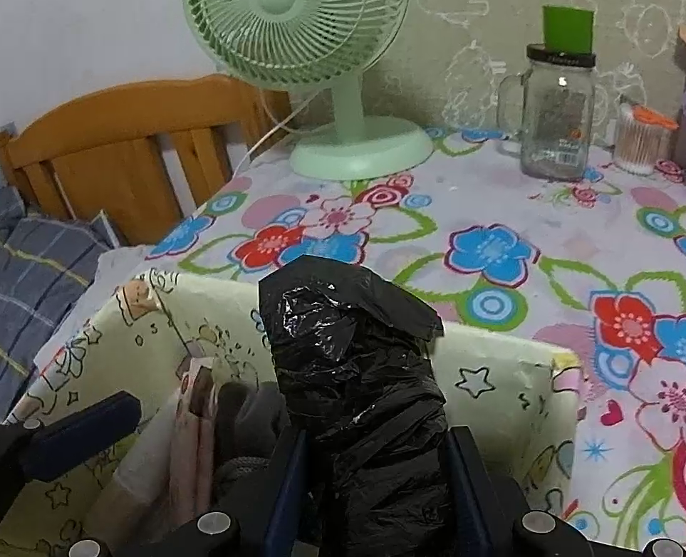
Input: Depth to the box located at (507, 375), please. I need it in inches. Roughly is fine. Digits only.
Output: 5
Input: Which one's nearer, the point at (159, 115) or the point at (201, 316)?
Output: point at (201, 316)
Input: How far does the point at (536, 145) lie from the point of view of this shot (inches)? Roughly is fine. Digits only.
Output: 16
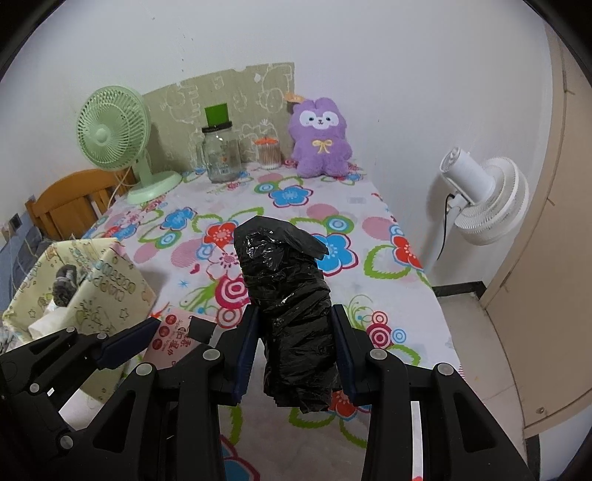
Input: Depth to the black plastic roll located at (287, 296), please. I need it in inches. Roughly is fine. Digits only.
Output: 4
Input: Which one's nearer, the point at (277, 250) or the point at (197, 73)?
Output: point at (277, 250)
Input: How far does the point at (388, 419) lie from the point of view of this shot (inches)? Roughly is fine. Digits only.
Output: 2
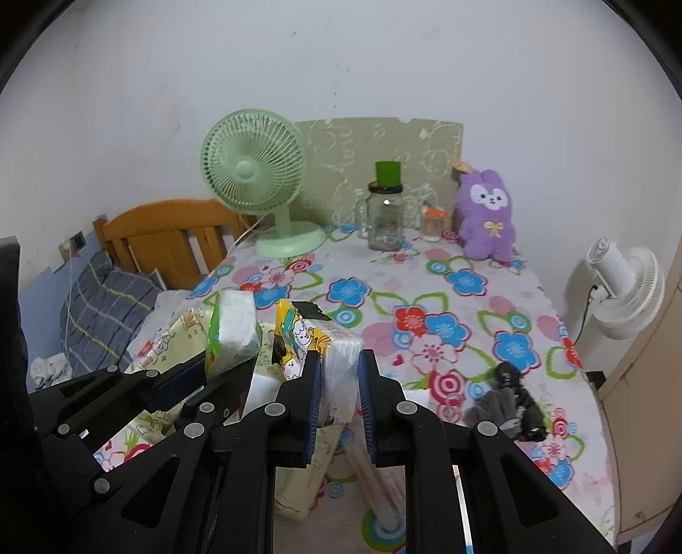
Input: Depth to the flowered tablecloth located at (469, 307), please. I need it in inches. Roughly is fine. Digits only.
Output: 15
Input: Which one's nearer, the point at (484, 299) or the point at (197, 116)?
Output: point at (484, 299)
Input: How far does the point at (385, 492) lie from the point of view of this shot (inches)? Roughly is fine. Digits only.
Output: 7
